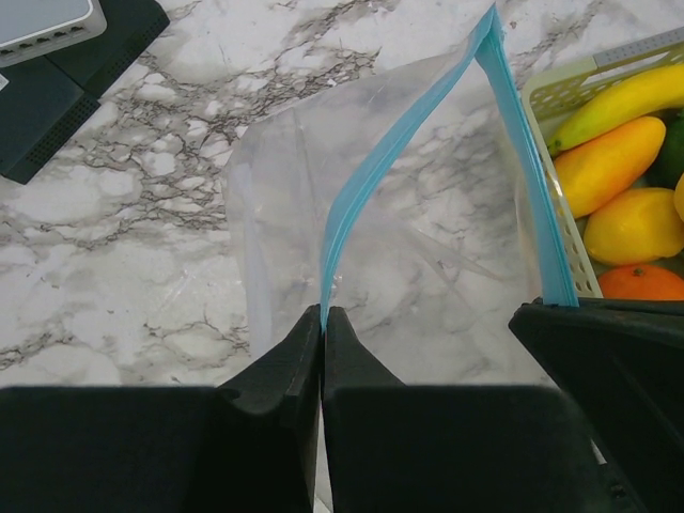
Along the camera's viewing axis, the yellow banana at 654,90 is 32.5 cm out.
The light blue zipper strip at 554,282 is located 8.0 cm from the end effector's fingertips.
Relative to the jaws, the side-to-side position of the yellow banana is 25.0 cm to the right.
